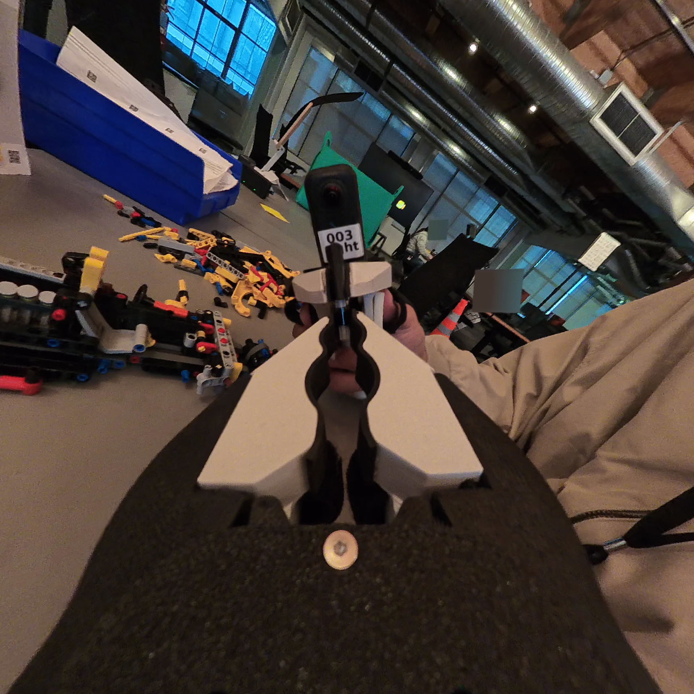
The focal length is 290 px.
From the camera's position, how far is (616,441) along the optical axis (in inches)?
11.16

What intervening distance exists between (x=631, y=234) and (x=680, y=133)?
5.190 feet

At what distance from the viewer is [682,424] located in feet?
0.81

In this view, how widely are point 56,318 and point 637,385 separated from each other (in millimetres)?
480

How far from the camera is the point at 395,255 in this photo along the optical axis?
192.93 inches

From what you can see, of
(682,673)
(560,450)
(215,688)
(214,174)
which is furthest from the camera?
(214,174)

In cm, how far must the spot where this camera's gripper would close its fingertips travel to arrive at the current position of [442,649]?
12.7

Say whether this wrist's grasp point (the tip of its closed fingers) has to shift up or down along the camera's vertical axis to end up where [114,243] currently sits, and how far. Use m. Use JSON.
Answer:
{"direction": "up", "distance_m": 0.096}

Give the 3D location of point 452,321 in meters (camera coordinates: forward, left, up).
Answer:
(2.171, -0.788, 0.190)

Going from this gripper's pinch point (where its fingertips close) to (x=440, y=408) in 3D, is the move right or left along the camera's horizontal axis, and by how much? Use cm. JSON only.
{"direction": "right", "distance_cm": 2.7}

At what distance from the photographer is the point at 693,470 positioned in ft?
0.76

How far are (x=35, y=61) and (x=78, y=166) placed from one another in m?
0.10

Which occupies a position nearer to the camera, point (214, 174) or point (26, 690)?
point (26, 690)

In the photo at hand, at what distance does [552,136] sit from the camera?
402.3 centimetres

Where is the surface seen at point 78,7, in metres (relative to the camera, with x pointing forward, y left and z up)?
(0.834, 0.768, 0.973)

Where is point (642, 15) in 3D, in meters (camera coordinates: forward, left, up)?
(2.544, -2.578, 2.897)

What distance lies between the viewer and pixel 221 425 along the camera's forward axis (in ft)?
0.25

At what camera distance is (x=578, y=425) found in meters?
0.33

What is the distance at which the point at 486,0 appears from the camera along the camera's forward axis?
2.45 meters

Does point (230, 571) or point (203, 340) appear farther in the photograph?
point (203, 340)

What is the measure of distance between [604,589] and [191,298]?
1.407 feet

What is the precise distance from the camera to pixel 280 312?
0.41 meters

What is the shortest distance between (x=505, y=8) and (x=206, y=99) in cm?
459.6

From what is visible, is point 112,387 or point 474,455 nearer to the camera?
point 474,455

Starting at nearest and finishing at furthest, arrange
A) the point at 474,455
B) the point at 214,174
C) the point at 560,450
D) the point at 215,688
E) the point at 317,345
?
the point at 215,688, the point at 474,455, the point at 317,345, the point at 560,450, the point at 214,174

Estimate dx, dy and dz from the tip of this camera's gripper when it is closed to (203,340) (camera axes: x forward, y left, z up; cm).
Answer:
(8.2, 11.5, -0.9)

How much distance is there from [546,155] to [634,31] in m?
1.71
